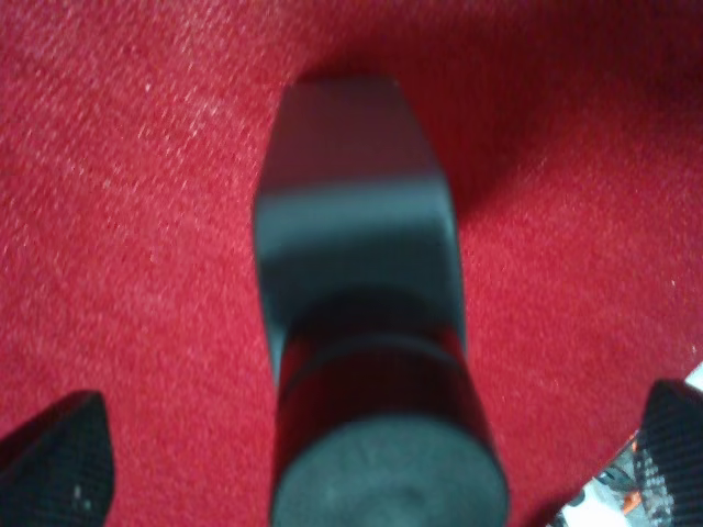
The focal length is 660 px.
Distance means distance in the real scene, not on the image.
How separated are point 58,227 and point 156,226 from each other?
30 mm

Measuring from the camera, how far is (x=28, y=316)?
0.745 ft

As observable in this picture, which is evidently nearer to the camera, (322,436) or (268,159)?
(322,436)

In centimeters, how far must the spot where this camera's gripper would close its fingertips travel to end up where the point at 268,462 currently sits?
14.8

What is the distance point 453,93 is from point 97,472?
14.1 cm

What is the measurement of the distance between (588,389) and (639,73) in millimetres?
114

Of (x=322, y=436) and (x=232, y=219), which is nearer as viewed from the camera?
(x=322, y=436)

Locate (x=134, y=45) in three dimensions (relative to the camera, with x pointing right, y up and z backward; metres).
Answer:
(-0.063, 0.063, -0.191)

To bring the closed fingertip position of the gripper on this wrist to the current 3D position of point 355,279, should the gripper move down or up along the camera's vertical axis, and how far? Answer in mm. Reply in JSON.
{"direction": "up", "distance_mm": 28}

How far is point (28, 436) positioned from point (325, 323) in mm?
49

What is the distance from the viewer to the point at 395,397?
85mm

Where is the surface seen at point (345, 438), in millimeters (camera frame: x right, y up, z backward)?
(-1, -21, -83)

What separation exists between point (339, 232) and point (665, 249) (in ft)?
0.515

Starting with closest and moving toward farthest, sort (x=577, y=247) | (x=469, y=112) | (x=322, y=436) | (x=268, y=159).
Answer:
(x=322, y=436), (x=268, y=159), (x=469, y=112), (x=577, y=247)

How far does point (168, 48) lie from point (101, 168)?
0.043 meters

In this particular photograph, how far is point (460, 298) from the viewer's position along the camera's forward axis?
11.4 centimetres

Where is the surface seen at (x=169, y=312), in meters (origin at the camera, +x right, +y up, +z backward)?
(-0.064, -0.015, -0.229)

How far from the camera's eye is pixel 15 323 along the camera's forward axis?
228 mm

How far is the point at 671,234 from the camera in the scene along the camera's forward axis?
0.729 ft

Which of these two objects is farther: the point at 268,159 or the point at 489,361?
the point at 489,361

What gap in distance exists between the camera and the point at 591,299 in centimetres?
23.2

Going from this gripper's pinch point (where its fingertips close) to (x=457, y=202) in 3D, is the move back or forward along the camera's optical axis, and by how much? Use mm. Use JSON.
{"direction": "forward", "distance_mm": 90}

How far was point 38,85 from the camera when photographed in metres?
0.194

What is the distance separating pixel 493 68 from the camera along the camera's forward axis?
19.6cm

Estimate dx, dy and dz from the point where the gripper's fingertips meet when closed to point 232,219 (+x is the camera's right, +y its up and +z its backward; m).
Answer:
(-0.044, 0.046, -0.091)

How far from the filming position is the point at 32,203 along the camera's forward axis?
8.26 inches

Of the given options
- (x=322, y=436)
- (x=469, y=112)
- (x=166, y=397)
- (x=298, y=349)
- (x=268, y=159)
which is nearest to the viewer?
(x=322, y=436)
